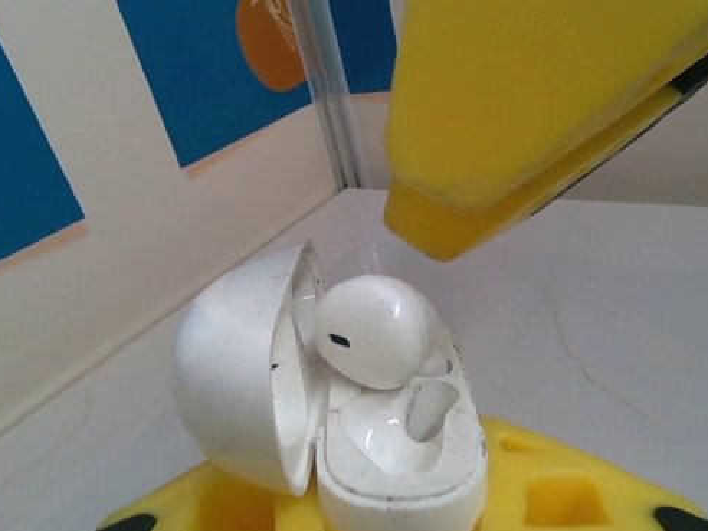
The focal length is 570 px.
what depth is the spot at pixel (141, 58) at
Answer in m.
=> 0.61
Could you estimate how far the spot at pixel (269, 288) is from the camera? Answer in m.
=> 0.07
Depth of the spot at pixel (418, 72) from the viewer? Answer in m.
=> 0.06
